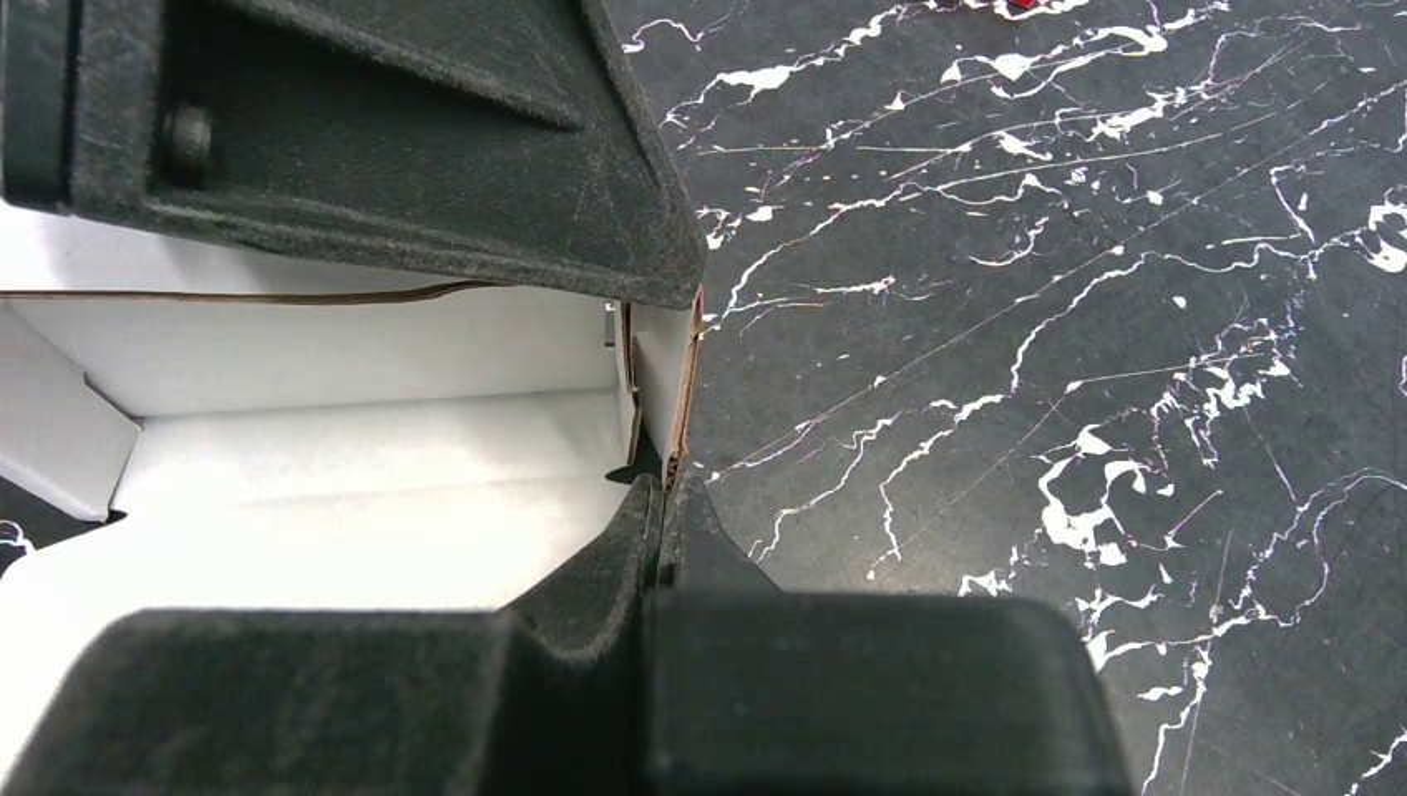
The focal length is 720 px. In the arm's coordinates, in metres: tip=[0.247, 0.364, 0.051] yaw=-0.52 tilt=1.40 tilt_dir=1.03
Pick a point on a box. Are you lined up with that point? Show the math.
Box: pixel (332, 481)
Where the gripper would land if lowered vertically: (657, 548)
Error right in the image: about -0.080 m
Error up in the image: about 0.013 m
Image right, in the arm's axes = (cos(yaw), sin(yaw)) = (cos(-0.52), sin(-0.52)) = (0.868, -0.497)
Image up, in the arm's axes = (-sin(yaw), cos(yaw)) = (0.497, 0.868)
Move = error right * image right + error up * image up = -0.080 * (0.868, -0.497) + 0.013 * (0.497, 0.868) = (-0.063, 0.051) m
Target = tip + move = (0.247, 0.364) + (-0.063, 0.051) = (0.184, 0.415) m
Distance to move = sqrt((-0.063)^2 + 0.051^2) = 0.081 m
Lined up (within 0.02 m)? 0.081 >= 0.02, so no
